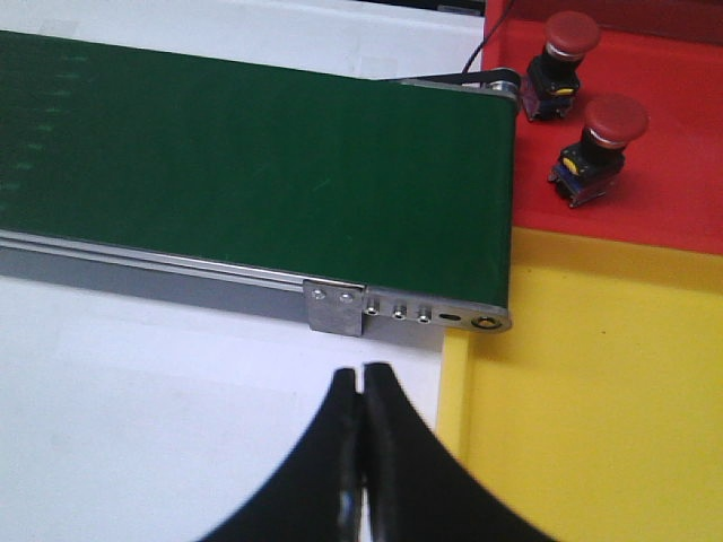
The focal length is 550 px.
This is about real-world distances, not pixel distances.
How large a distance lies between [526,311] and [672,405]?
9.9 cm

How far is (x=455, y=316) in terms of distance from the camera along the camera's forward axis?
30.2cm

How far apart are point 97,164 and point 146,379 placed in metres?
0.133

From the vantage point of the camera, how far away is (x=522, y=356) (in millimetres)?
353

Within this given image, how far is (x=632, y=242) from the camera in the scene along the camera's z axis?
1.174 ft

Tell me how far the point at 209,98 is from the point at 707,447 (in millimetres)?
368

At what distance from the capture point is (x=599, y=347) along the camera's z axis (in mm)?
356

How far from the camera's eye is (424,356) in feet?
1.165

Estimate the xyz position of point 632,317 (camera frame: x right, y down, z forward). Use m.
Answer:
(0.179, 0.039, 0.366)

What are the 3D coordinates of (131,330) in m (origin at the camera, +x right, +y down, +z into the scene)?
(-0.145, 0.046, 0.359)

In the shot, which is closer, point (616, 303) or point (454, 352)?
point (454, 352)

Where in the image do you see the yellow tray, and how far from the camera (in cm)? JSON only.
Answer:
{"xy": [599, 395], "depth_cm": 34.1}

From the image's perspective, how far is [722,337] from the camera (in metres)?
0.360

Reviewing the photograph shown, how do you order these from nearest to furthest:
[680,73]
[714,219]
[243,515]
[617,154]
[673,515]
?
[243,515] < [673,515] < [617,154] < [714,219] < [680,73]

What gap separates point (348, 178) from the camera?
1.093ft

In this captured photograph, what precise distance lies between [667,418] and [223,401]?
26.6 cm

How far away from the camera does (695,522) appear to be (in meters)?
0.307

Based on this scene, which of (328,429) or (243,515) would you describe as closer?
(243,515)

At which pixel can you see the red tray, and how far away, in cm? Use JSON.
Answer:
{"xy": [667, 158], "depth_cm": 43.1}
